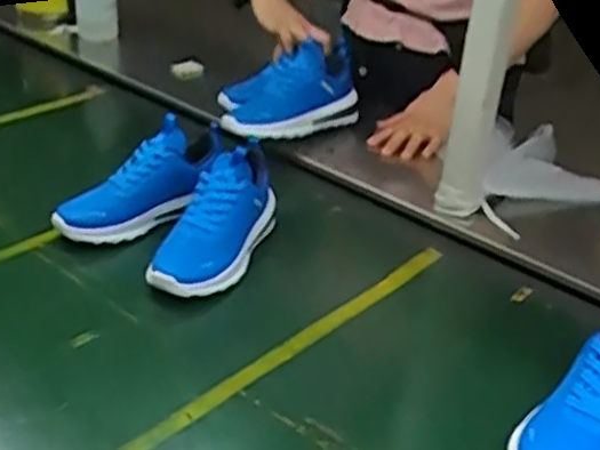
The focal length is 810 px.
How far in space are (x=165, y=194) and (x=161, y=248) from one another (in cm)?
11.2

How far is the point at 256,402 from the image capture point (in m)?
0.78

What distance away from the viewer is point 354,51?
1240 millimetres

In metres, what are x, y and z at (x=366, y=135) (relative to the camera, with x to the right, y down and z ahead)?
(0.100, -0.136, 1.220)

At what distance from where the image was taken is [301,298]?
1.00 m

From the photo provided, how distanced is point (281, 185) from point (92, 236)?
10.02 inches

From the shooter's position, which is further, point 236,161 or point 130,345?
point 236,161

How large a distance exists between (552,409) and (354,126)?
595mm

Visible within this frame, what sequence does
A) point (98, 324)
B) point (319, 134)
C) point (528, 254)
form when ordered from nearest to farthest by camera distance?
point (98, 324) → point (528, 254) → point (319, 134)

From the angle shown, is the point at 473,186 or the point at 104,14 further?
the point at 104,14

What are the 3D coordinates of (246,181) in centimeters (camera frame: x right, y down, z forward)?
(-6.3, -5.1, 94.3)

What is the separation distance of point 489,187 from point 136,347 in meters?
0.49

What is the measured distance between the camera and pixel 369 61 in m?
1.25

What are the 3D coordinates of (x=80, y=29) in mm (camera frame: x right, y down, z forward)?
(-399, -356, 1467)

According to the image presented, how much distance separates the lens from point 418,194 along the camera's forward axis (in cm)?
129.7

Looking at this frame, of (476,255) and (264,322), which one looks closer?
(264,322)

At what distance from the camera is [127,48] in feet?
5.27

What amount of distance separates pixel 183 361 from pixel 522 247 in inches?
18.78

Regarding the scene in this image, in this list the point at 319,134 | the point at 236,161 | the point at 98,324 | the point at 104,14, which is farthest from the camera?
the point at 104,14

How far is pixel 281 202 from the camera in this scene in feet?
3.37

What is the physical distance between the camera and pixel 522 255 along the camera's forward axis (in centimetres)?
105.8

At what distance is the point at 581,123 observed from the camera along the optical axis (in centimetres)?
140.0

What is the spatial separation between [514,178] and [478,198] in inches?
3.47
